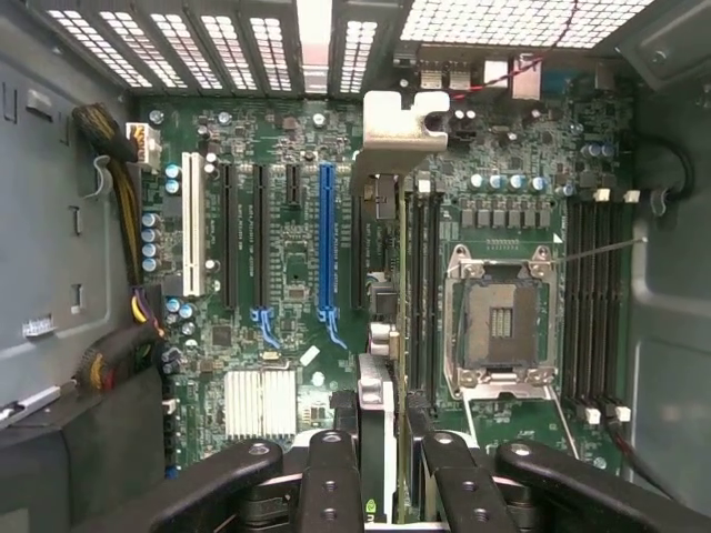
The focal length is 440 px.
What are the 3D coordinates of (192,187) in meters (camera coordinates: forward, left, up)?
(0.259, 0.096, 0.050)

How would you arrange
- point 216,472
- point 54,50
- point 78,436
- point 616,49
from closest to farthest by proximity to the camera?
point 216,472 < point 78,436 < point 54,50 < point 616,49

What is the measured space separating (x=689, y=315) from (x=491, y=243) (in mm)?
119

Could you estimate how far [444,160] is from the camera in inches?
11.11

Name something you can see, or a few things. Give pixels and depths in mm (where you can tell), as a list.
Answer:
- empty processor socket [500, 322]: 289 mm
- gpu [378, 279]

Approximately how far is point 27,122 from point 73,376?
11.6 centimetres

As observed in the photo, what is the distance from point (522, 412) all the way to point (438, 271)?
113 mm

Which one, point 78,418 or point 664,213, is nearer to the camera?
point 78,418

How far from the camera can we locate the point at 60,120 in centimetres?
19.9

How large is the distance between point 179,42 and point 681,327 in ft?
1.027

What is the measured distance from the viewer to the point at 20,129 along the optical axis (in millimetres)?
173

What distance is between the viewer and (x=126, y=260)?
262mm

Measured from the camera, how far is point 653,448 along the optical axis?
0.275 metres

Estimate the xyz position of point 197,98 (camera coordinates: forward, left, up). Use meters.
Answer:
(0.269, 0.097, 0.108)

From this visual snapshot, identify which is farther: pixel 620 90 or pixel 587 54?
pixel 620 90

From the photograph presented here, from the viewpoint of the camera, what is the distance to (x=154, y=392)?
245 mm

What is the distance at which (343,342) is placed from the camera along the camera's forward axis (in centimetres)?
28.2

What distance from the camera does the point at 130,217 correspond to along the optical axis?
0.839ft
